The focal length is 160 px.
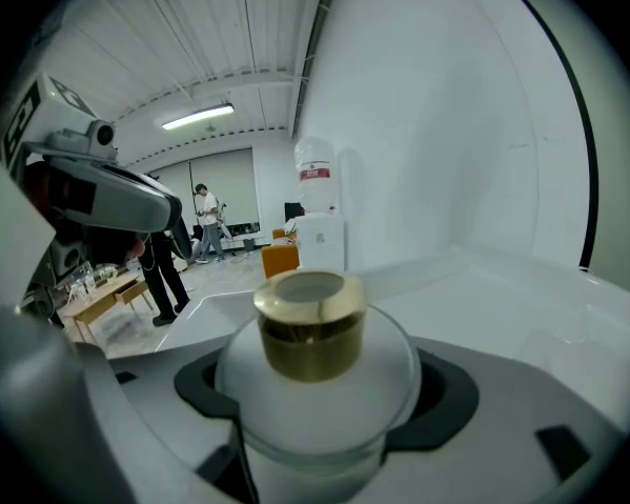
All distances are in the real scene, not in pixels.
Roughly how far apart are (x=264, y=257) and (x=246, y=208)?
2923 mm

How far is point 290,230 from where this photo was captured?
324.4 centimetres

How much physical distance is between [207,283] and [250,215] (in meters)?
2.318

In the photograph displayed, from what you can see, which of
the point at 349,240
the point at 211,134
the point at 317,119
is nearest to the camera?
the point at 349,240

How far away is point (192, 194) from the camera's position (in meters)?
3.611

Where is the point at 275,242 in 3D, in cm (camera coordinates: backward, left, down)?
(-317.6, 81.6, -19.6)

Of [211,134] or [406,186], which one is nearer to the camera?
[406,186]

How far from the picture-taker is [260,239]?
4272mm

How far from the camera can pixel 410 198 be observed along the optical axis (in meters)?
0.471

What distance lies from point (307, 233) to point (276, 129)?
3.900m

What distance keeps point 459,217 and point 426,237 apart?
0.124 m

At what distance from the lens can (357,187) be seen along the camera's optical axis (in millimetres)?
853

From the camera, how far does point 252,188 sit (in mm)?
3913

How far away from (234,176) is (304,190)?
12.365 feet

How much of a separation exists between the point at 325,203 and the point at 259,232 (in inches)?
141.39

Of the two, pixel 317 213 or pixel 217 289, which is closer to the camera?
pixel 317 213

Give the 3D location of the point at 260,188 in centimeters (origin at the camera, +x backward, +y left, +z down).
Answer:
(-387.6, 142.3, -165.7)

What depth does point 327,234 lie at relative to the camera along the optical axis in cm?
102.2

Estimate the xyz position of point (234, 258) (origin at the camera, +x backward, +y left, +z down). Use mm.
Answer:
(-3584, 1960, 145)

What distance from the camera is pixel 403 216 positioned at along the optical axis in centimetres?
51.8

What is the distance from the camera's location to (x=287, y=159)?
3.756 m

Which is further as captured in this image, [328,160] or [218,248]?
[218,248]

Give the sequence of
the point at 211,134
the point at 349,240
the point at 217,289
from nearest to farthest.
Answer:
1. the point at 349,240
2. the point at 217,289
3. the point at 211,134
